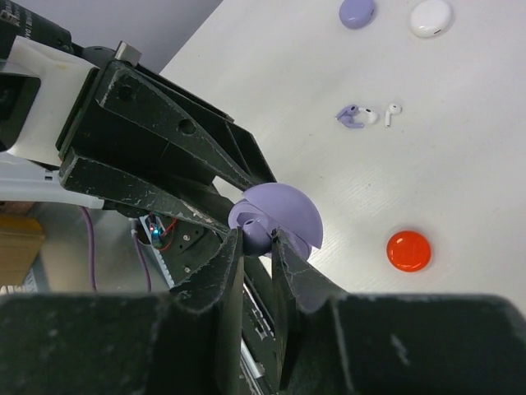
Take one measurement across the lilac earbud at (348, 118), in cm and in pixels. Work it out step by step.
Actual span ≈ 3.0 cm
Endpoints: (345, 107), (351, 127)
Span in the image = √((351 − 345)² + (127 − 107)²) = 21 px
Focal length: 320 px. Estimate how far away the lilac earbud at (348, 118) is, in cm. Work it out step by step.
Distance from the camera = focal length × actual span / span in the image = 320 × 3.0 / 21 = 45.7 cm
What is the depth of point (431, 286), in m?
0.37
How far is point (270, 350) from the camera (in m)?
0.45
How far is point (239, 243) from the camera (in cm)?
12.3
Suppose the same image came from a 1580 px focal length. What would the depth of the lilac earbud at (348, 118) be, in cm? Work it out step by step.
Distance from the camera = focal length × actual span / span in the image = 1580 × 3.0 / 21 = 225.7 cm
